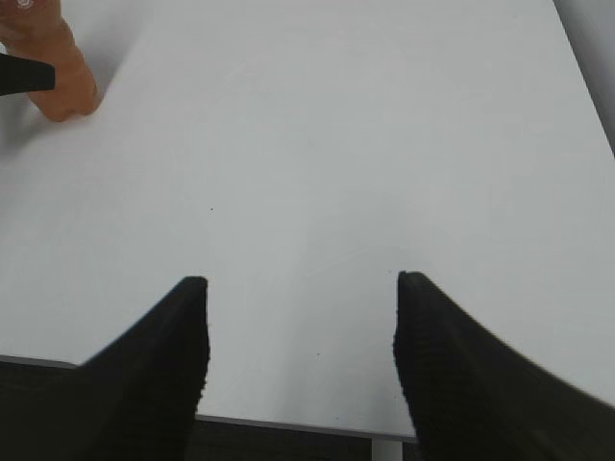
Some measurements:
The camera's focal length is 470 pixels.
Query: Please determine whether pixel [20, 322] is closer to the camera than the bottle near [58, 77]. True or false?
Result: true
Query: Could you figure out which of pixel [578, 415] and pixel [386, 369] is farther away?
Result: pixel [386, 369]
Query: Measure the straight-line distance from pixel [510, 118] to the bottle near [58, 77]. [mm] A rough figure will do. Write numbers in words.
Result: four hundred thirty-two millimetres
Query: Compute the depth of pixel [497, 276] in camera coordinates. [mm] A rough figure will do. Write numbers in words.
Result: three hundred seventy-five millimetres
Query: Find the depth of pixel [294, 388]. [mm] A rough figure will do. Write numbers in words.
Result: three hundred nineteen millimetres
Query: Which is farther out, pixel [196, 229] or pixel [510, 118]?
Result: pixel [510, 118]
